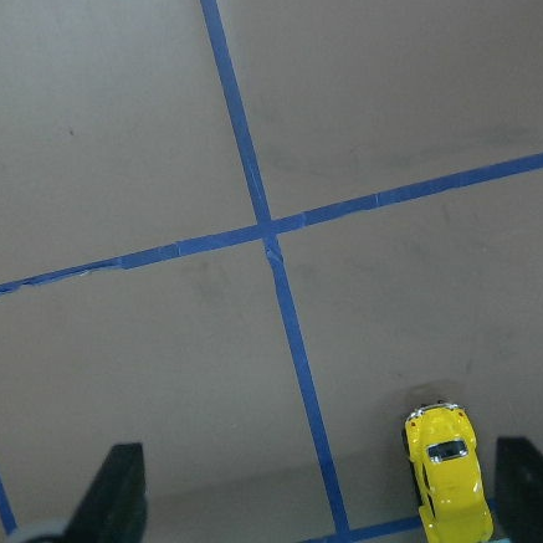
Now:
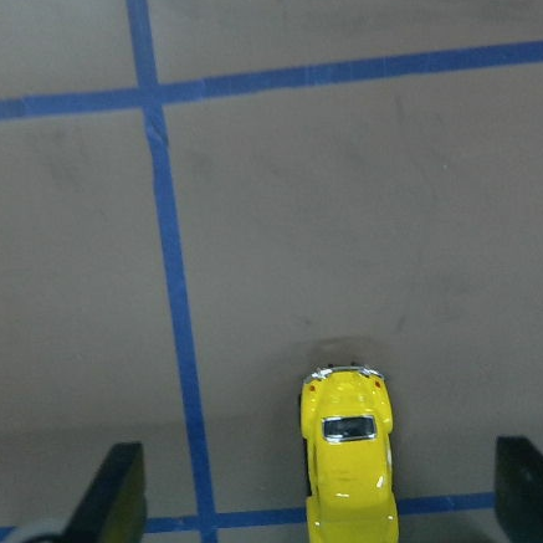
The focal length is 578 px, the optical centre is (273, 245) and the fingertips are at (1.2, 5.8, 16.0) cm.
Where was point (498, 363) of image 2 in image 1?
out of view
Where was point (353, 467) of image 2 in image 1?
[455, 478]
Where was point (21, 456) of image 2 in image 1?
[197, 508]
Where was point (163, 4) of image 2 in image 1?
[269, 166]
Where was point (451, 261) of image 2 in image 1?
[499, 316]
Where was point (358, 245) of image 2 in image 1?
[430, 314]
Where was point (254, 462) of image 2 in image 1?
[374, 486]
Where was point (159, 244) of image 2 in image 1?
[284, 333]
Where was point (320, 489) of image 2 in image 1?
[433, 498]
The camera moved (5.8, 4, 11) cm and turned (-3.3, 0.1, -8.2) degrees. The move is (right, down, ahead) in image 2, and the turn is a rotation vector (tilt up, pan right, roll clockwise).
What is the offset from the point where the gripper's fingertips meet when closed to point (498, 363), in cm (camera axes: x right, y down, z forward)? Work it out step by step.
In image 1: out of view, so can't triangulate
Depth by eye ≈ 30.4 cm
Right of the camera = (x - centre x) × depth / focal length = (498 - 273) × 30.4 / 578 = 11.8 cm
Down from the camera = (y - centre y) × depth / focal length = (363 - 245) × 30.4 / 578 = 6.2 cm
From the fingertips = (right, down, depth) - fingertips = (11.8, 6.2, 30.4) - (1.2, 5.8, 16.0) = (10.6, 0.4, 14.4) cm
Would the fingertips close on that exact spot? no
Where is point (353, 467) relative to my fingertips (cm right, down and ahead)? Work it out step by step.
In image 1: (455, 478)
Lens distortion: small
Without the rotation = (455, 478) rotated by (3.3, -0.1, 8.2) degrees = (418, 463)
Disparity in x = 418 - 353 = 65 px
Pixels from centre = 418 - 273 = 145 px
Depth = (focal length × move right - pixels from centre × move ahead) / disparity = (578 × 5.8 - 145 × 11) / 65 = (3352.4 - 1595) / 65 = 1757.4 / 65 = 27.0 cm
Right of the camera = (x - centre x) × depth / focal length = (353 - 273) × 27.0 / 578 = 3.7 cm
Down from the camera = (y - centre y) × depth / focal length = (467 - 245) × 27.0 / 578 = 10.4 cm
From the fingertips = (right, down, depth) - fingertips = (3.7, 10.4, 27.0) - (1.2, 5.8, 16.0) = (2.5, 4.6, 11.0) cm
Would the fingertips close on that exact spot? no
